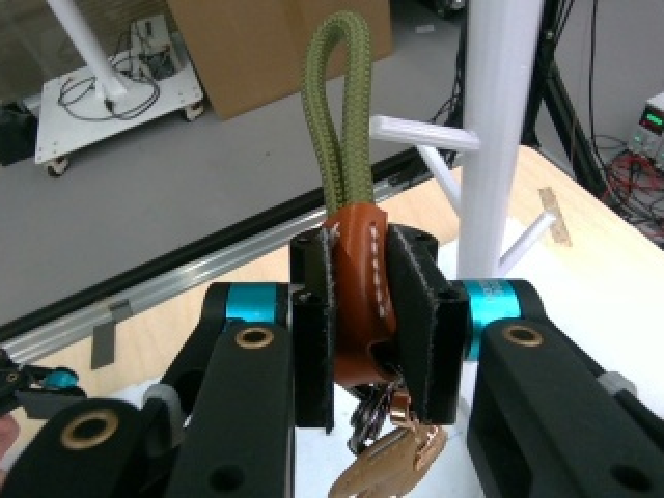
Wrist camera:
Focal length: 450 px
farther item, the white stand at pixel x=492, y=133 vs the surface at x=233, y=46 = surface at x=233, y=46
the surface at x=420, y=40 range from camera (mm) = 1780
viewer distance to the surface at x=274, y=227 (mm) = 1327
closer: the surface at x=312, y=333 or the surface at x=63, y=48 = surface at x=312, y=333
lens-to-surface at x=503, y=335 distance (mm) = 72
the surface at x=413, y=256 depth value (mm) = 92
